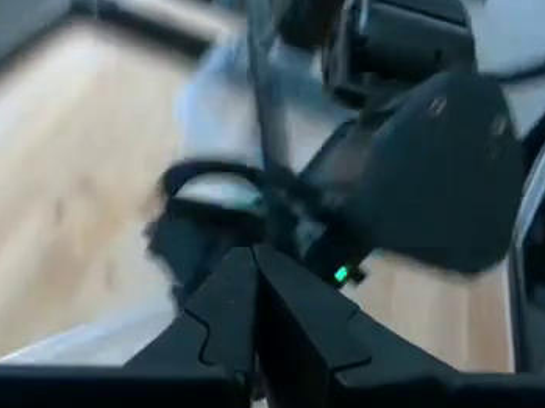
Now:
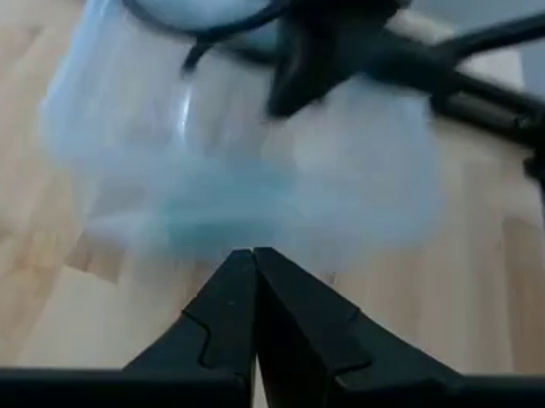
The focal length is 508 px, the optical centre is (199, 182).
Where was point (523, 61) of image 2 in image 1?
hidden
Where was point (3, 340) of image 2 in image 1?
[88, 255]
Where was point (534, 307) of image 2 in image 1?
[492, 294]
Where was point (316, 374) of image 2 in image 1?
on the gripper
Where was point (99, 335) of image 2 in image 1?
[152, 262]
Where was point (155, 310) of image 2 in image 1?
hidden
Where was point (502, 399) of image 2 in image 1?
on the gripper
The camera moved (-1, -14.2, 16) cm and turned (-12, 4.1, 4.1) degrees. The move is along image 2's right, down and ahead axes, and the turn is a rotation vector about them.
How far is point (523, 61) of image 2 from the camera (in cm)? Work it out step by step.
In image 1: hidden, so can't triangulate
Depth ≈ 67.9 cm
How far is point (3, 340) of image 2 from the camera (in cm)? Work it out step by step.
In image 1: (88, 255)
Lens distortion: small
With the camera's turn undone = (88, 255) rotated by (12, -4.1, -4.1) degrees = (52, 158)
Shift in y = 158 - 340 = -182 px
Pixels from centre = 158 - 182 = -24 px
Depth = (focal length · move down - pixels from centre · move ahead) / shift = (508 · (-14.2) - (-24) · 16) / (-182) = (-7213.6 - (-384)) / (-182) = -6829.6 / (-182) = 37.5 cm
